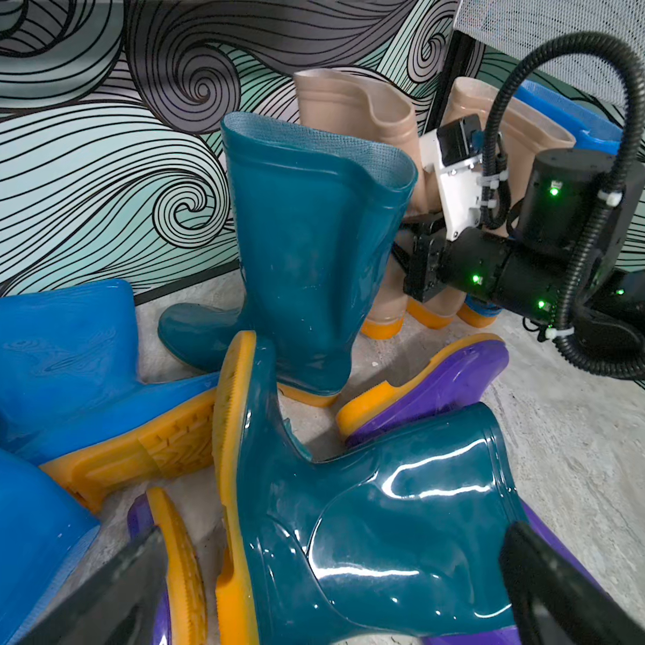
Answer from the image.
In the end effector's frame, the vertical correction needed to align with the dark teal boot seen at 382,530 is 0.186 meters down.
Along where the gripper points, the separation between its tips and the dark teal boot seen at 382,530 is 0.135 meters.
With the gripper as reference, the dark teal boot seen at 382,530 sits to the right.
